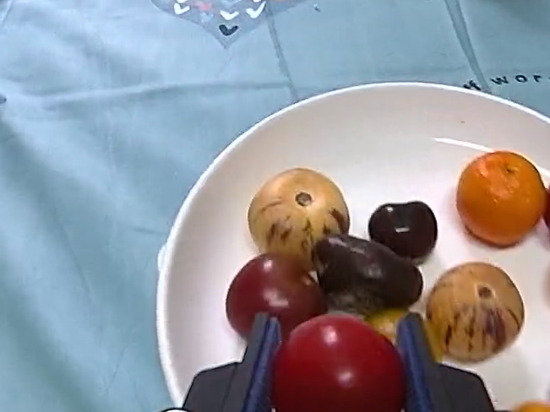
What's the grasp width for the yellow-orange tomato at (502, 194)? Measure in cm. Roughly is fine. Reply in plain English. For the yellow-orange tomato at (502, 194), the width is 5 centimetres.
How far off is the white plate at (403, 141) from whoever took this picture? Measure in cm. Roughly is fine. Reply in plain English. The range from the camera to the white plate at (403, 141) is 29 centimetres.
depth from camera for the blue cloth at (13, 190)
Measure in cm. Roughly is fine. Reply in plain English. The blue cloth at (13, 190) has a depth from the camera of 26 centimetres.
At what distance from the camera does the yellow-orange tomato at (502, 194) appear? Measure in cm. Roughly is fine. Reply in plain English. From the lens, the yellow-orange tomato at (502, 194) is about 24 centimetres away.
